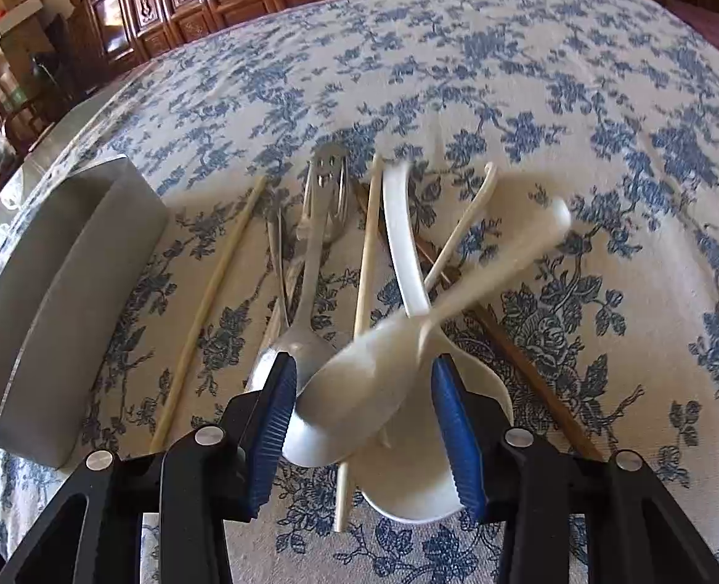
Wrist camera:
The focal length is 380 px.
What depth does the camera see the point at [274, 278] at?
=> about 18.9 cm
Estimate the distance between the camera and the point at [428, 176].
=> about 20.1 cm
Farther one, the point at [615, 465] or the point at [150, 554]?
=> the point at [150, 554]
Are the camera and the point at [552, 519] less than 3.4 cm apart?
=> no
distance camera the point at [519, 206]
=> about 17.4 cm
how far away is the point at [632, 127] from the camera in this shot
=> about 18.5 cm
